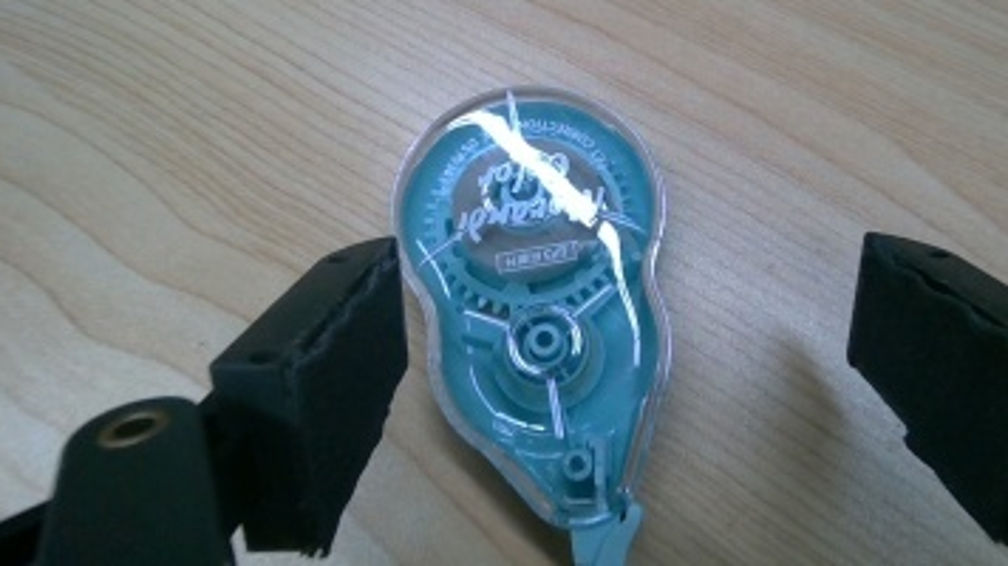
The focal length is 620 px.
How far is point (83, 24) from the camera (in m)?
0.157
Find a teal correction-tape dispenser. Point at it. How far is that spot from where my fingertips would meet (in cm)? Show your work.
Where the fingertips would meet: at (622, 261), depth ≈ 11.2 cm
Teal correction-tape dispenser: at (530, 205), depth ≈ 11.1 cm
Ahead = object depth - fingertip depth = 11.1 - 11.2 = -0.1 cm
Right of the fingertips ≈ -1.7 cm
Down from the fingertips ≈ -1.0 cm
Straight-line distance = √(ahead² + right² + down²) = √((-0.1)² + (-1.7)² + (-1.0)²) = 2.0 cm
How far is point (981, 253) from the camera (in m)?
0.121
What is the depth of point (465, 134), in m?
0.120
